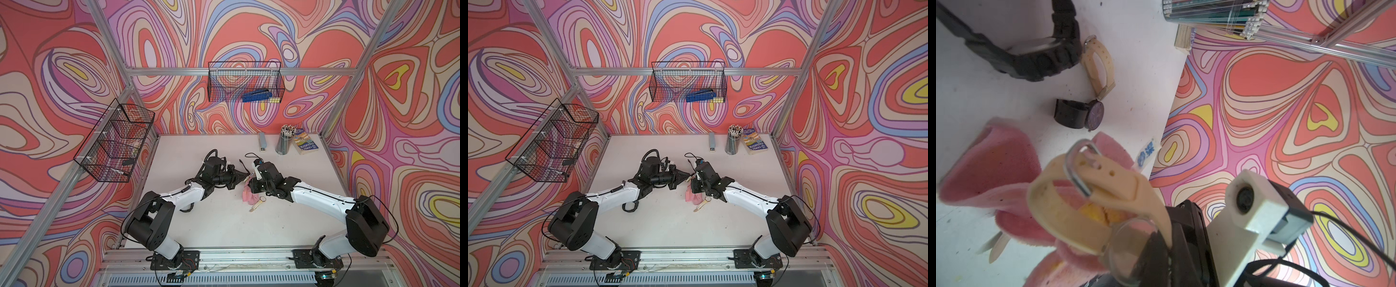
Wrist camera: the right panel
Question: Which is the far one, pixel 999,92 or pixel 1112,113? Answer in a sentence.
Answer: Pixel 1112,113 is farther.

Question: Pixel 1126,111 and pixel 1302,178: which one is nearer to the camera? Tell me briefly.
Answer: Closer: pixel 1126,111

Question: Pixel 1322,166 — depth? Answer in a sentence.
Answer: That's 57.1 cm.

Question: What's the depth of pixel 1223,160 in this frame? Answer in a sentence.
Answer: Its depth is about 65.1 cm.

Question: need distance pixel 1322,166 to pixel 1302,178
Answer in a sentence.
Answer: The distance is about 7.4 cm.

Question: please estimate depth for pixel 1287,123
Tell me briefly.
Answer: Depth: 59.5 cm.

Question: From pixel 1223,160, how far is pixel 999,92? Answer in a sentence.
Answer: They're about 64.5 cm apart.

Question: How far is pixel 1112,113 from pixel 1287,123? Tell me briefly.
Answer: About 62.5 cm.

